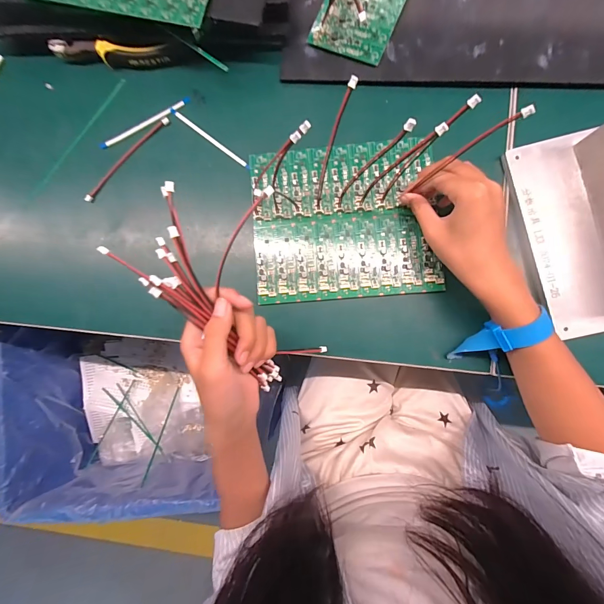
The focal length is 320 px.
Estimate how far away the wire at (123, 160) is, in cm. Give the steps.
Edges: (167, 117), (85, 201)
True size ≈ 13.7 cm
Size in the image = √((167 - 85)² + (201 - 117)²) = 117 px
Distance = focal length · true size / size in the image = 320 · 13.7 / 117 = 37.5 cm
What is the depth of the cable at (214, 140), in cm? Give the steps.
Edges: (174, 112), (247, 167)
True size ≈ 10.5 cm
Size in the image = √((247 - 174)² + (167 - 112)²) = 91 px
Distance = focal length · true size / size in the image = 320 · 10.5 / 91 = 36.9 cm
